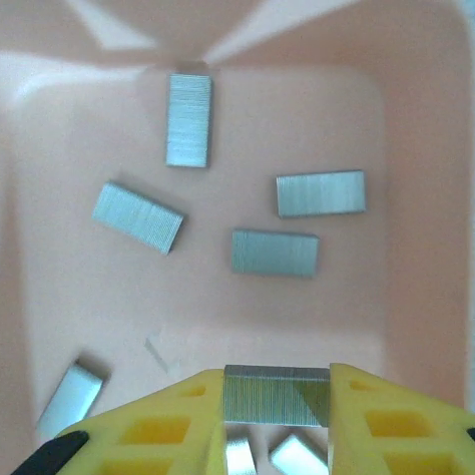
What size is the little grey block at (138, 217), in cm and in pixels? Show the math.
Physical size ~ 2.5 cm
Endpoints: (99, 198), (176, 235)
Apparent size = sqrt((176 - 99)**2 + (235 - 198)**2) = 85 px
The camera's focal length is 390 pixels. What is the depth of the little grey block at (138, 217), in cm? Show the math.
Depth = focal length * physical size / apparent size = 390 * 2.5 / 85 = 11.5 cm
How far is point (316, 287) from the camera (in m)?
0.122
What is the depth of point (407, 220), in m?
0.119
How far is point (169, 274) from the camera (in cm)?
12.3
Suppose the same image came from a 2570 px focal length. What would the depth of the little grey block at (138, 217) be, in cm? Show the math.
Depth = focal length * physical size / apparent size = 2570 * 2.5 / 85 = 75.6 cm
